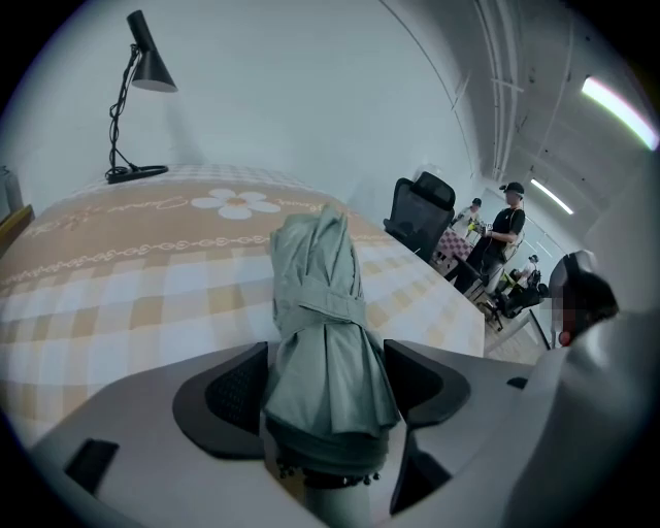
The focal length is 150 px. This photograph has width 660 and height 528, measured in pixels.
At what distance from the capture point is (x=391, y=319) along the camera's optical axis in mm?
172

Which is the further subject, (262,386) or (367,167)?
(367,167)

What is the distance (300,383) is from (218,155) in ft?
2.81

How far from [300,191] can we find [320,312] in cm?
49.7

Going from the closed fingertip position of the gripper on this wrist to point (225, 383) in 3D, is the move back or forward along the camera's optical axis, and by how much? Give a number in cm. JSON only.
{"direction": "back", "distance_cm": 6.5}

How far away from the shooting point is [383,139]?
36.04 inches

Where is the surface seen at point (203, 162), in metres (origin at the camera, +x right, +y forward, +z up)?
(-0.551, 0.497, 0.449)

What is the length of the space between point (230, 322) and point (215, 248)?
103mm

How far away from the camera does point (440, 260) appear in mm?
2329

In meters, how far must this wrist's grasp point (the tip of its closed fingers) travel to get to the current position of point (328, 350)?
0.04

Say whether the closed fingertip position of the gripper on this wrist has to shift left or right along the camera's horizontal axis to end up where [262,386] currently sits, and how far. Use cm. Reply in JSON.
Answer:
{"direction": "left", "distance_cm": 4.5}

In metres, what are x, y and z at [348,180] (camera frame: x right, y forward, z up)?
(0.129, 1.015, 0.590)

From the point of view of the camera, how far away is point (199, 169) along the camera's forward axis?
38.6 cm

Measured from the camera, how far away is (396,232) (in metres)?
0.66

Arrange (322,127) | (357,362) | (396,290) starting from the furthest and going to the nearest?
(322,127)
(396,290)
(357,362)

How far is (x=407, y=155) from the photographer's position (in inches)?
44.16

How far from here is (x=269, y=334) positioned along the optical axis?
11.2cm

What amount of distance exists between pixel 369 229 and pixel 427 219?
0.81m

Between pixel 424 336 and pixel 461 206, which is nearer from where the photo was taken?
pixel 424 336

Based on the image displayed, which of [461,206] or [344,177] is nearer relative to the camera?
[344,177]

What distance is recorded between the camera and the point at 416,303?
213mm

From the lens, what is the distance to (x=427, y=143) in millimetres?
1138

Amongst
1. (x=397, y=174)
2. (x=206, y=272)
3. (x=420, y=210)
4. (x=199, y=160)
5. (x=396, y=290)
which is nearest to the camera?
(x=206, y=272)

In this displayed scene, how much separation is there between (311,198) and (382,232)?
0.24 m

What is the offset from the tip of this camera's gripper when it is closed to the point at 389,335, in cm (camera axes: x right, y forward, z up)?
(5.6, 4.2, -2.3)

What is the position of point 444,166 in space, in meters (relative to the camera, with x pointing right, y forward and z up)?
(1.456, 1.510, 1.243)

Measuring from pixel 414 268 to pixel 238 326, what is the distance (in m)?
0.33
